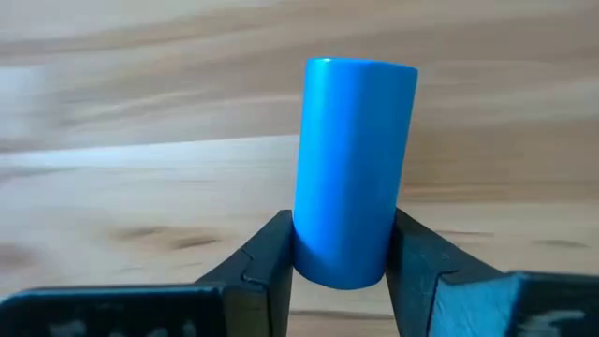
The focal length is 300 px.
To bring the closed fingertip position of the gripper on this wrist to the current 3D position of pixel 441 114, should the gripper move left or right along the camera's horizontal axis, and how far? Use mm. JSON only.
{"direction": "right", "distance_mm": 41}

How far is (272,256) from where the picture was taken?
7.2cm

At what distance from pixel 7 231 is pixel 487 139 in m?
0.248

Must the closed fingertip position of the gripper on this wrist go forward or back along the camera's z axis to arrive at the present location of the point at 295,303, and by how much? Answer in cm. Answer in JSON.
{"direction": "forward", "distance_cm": 3.7}

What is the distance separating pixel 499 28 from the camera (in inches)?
4.07

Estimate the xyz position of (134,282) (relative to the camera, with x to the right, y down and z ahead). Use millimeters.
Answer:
(-92, 61, 162)

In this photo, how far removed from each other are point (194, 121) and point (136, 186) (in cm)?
4.7

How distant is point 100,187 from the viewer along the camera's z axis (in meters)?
0.152

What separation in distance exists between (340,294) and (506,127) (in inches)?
3.84

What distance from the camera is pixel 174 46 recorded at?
0.417 ft

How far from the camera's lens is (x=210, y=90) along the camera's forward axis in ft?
0.422

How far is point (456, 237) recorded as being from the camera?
124mm

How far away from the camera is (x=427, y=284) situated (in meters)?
0.066

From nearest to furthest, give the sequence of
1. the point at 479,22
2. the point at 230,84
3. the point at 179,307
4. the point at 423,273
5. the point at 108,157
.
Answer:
the point at 179,307
the point at 423,273
the point at 479,22
the point at 230,84
the point at 108,157

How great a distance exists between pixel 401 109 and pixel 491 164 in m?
0.062

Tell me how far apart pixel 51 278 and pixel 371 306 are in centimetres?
18.1

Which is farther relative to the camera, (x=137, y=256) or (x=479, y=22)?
(x=137, y=256)

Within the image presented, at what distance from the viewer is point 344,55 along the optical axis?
0.115m

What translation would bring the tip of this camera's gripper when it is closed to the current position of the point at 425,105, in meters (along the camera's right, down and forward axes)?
(0.035, -0.043, 0.005)

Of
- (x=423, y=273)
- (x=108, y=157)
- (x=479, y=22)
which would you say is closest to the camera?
(x=423, y=273)

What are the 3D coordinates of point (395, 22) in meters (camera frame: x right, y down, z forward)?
(0.033, -0.053, 0.109)

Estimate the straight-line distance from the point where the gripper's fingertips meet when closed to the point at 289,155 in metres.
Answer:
0.036

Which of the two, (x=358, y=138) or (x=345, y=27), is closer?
(x=358, y=138)

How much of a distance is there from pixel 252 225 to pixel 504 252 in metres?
0.107

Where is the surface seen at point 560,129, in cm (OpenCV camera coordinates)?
(9.1, -1.4, 10.7)

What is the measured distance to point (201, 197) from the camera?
5.59 inches

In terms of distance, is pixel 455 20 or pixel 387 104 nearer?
pixel 387 104
